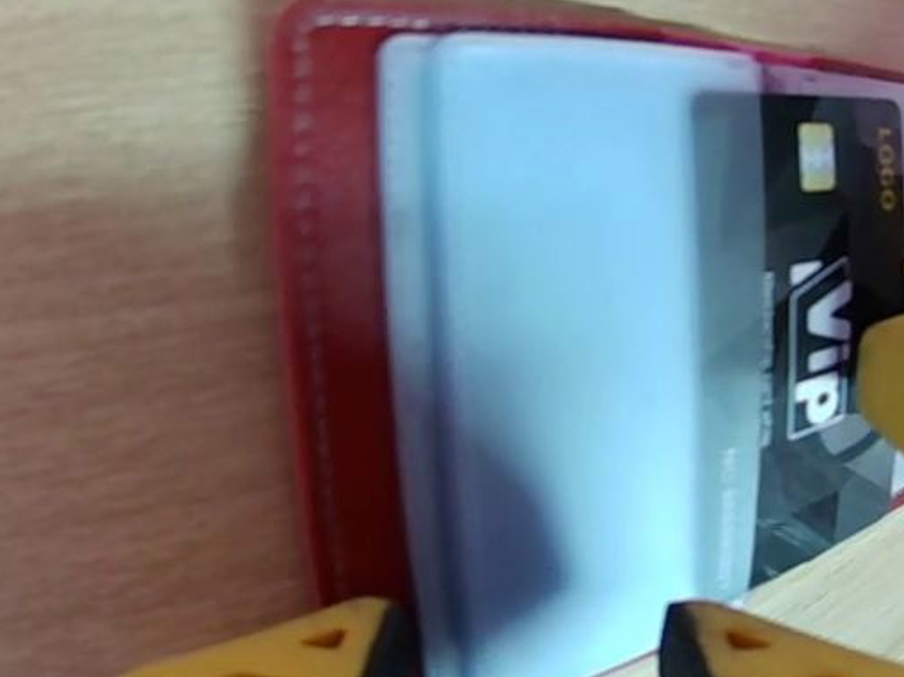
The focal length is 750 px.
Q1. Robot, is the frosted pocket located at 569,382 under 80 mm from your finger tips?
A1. Yes.

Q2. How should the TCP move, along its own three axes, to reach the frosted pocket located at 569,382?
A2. 4 mm to the right, then 26 mm up, then 21 mm forward.

